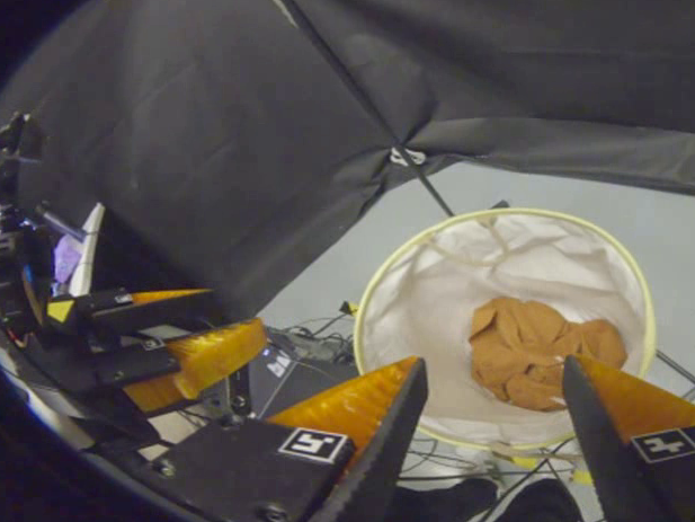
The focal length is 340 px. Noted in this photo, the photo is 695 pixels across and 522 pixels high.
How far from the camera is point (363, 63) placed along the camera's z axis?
637mm

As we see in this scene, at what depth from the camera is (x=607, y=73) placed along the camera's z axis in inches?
16.54

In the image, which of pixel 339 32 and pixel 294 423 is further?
pixel 339 32

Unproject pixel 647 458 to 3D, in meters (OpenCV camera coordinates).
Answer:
(0.063, 0.057, 0.043)

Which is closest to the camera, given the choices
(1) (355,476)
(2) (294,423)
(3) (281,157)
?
(1) (355,476)

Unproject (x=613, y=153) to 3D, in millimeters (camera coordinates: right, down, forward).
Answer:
(588, -301, 577)

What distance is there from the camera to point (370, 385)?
13.3cm

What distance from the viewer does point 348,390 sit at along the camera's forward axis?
128 millimetres

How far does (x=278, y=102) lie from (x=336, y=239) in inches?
22.87

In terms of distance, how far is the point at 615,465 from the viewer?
0.054 meters

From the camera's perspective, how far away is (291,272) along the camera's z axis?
1.332 m

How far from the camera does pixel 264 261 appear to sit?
4.260 ft

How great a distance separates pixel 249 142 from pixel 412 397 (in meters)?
0.948

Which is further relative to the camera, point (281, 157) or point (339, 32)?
point (281, 157)

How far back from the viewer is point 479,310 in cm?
54.3

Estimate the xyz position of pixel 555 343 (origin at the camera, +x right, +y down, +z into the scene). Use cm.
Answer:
(32.6, 15.7, 46.2)

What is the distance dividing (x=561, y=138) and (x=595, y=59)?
259 millimetres

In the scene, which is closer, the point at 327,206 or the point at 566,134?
the point at 566,134

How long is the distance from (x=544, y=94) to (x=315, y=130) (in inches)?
21.91

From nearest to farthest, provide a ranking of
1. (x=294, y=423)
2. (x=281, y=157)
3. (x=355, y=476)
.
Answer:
(x=355, y=476)
(x=294, y=423)
(x=281, y=157)

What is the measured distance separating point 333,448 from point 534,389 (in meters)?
0.481

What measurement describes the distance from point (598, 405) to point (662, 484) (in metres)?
0.054

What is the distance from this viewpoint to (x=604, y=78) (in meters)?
0.434
